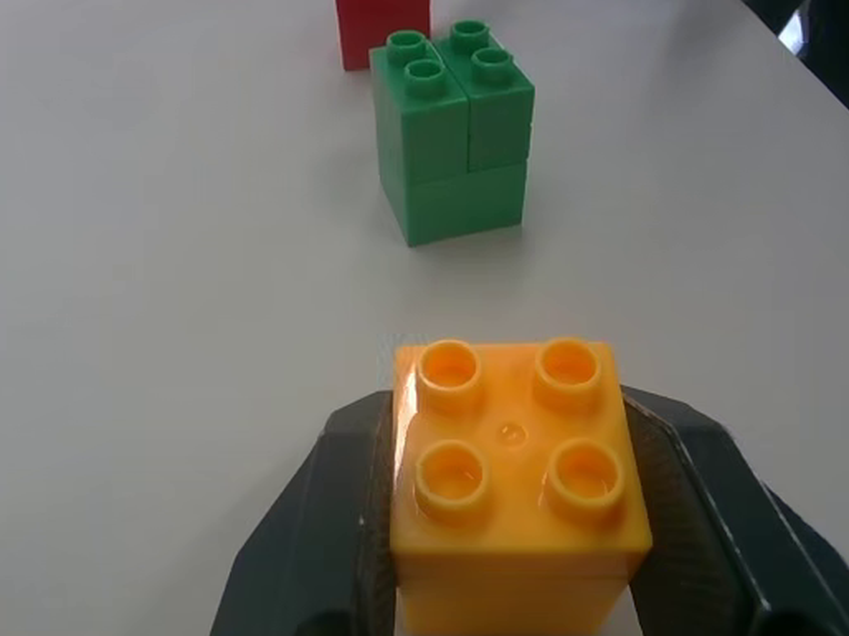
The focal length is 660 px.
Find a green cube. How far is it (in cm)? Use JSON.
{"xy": [501, 91], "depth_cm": 14.3}
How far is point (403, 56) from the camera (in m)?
0.151
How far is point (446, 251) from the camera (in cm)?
16.1
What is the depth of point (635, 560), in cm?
7.7
